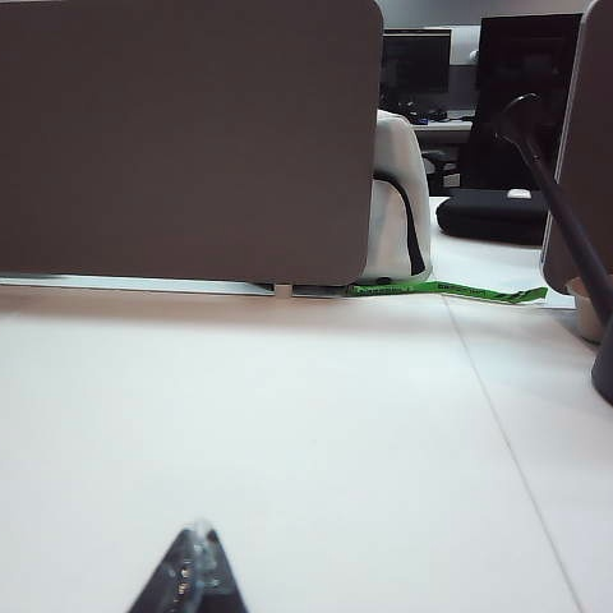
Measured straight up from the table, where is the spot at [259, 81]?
25.5 cm
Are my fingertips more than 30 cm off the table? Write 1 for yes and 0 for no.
0
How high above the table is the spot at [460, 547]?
0.0 cm
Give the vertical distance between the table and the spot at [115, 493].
0.0 cm
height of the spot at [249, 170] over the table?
16.0 cm
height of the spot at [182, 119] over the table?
21.6 cm
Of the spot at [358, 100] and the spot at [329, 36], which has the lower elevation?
The spot at [358, 100]
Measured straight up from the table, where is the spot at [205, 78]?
25.9 cm
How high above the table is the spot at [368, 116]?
21.9 cm
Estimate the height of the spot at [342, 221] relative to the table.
10.2 cm
